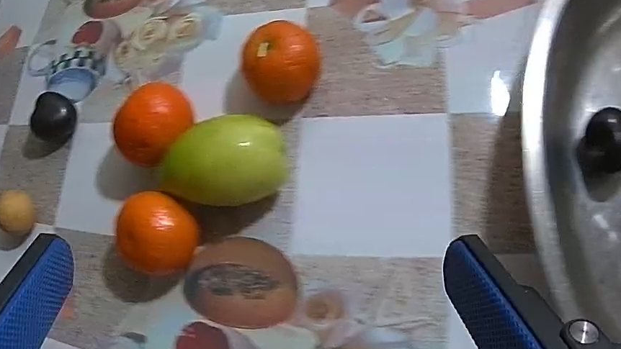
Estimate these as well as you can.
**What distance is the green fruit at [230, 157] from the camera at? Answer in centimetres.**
16.8 centimetres

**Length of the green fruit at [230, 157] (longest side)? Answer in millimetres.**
50 millimetres

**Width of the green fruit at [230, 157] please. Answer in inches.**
1.4 inches

